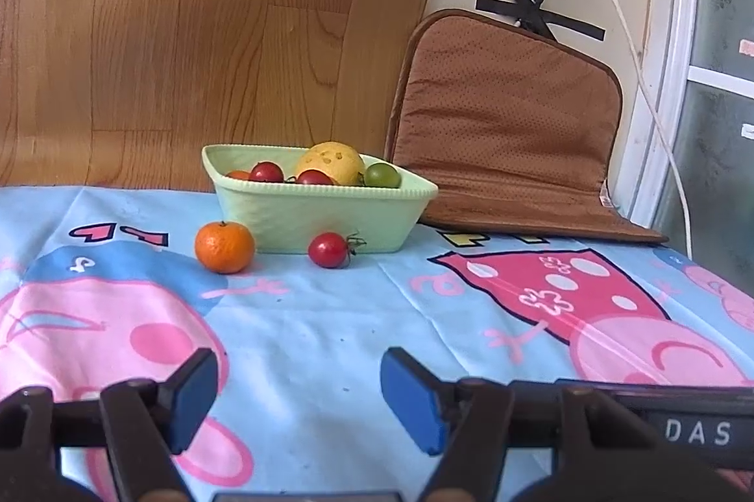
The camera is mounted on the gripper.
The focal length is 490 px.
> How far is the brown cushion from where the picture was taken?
21.8 inches.
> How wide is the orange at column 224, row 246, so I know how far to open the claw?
1.5 inches.
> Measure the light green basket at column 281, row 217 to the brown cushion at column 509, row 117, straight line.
15.0 inches.
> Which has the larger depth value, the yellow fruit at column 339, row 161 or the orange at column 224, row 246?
The yellow fruit.
